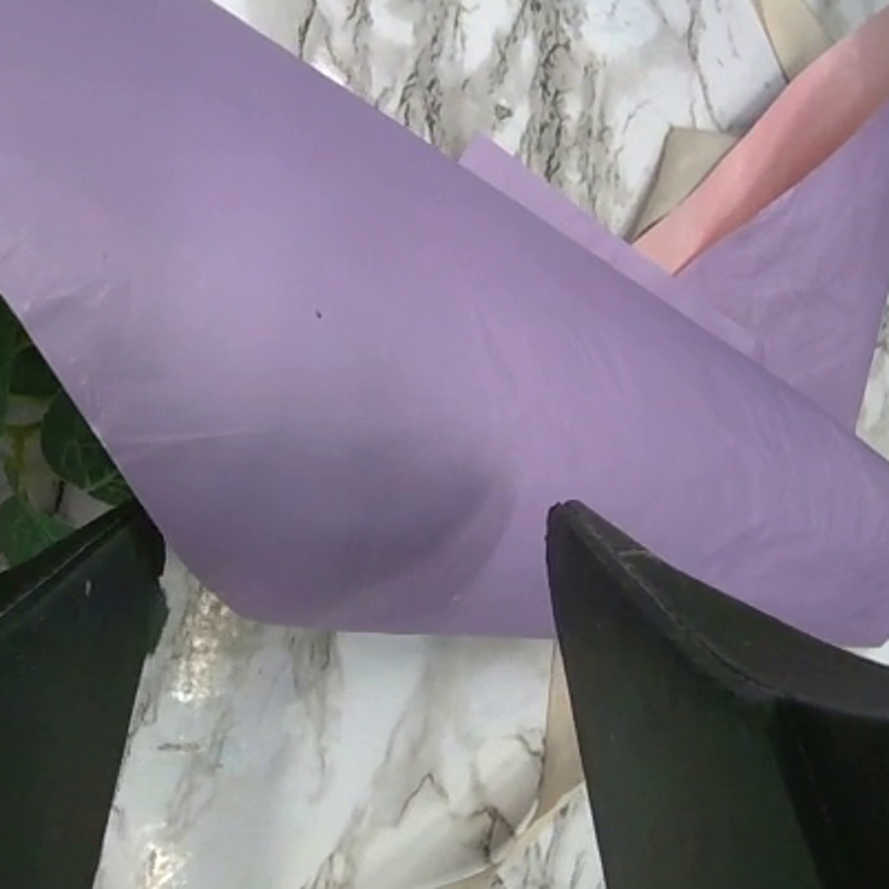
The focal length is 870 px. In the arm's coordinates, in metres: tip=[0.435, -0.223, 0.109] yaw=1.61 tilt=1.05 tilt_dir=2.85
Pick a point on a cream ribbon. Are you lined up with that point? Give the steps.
Cream ribbon: at (797, 36)
Spot straight below the gripper: (351, 522)
Gap right in the picture ~ 0.248 m
Gap up in the picture ~ 0.193 m
Picture right, in the arm's axes = (cos(yaw), sin(yaw)) = (cos(1.61), sin(1.61)) = (-0.039, 0.999)
Picture up, in the arm's axes = (-sin(yaw), cos(yaw)) = (-0.999, -0.039)
Move = gap right * picture right + gap up * picture up = 0.248 * (-0.039, 0.999) + 0.193 * (-0.999, -0.039) = (-0.202, 0.240) m
Goal = tip + move = (0.435, -0.223) + (-0.202, 0.240) = (0.233, 0.017) m
Distance to move = sqrt((-0.202)**2 + 0.240**2) = 0.314 m
Lined up (within 0.02 m)? 0.314 >= 0.02, so no
